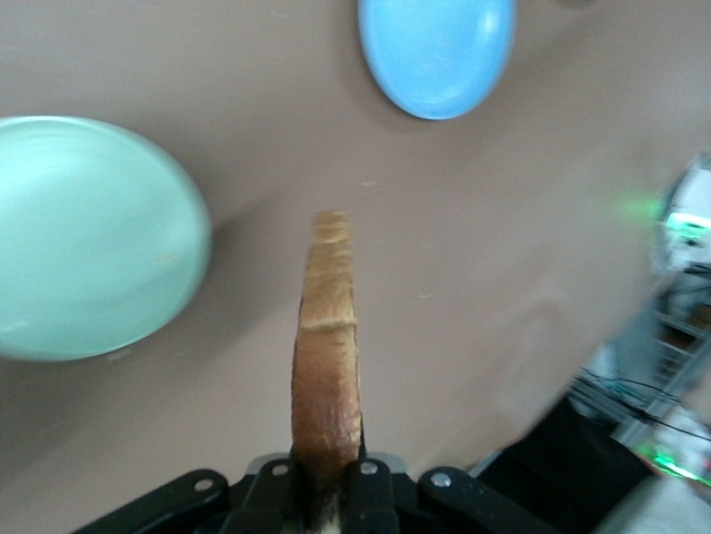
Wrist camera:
Along the camera's viewing axis, the slice near (327, 367) is twelve centimetres out.
As far as I can tell, the point at (182, 233) is forty-one centimetres from the camera.
In camera coordinates, the point at (271, 498) has a depth of ten centimetres.
The point at (499, 378) is at a depth of seventy-five centimetres.
For the point at (482, 247) versus the point at (414, 194), the deeper object is the point at (482, 247).
Comparing the point at (467, 304) with the point at (554, 504), the nearer to the camera is the point at (467, 304).
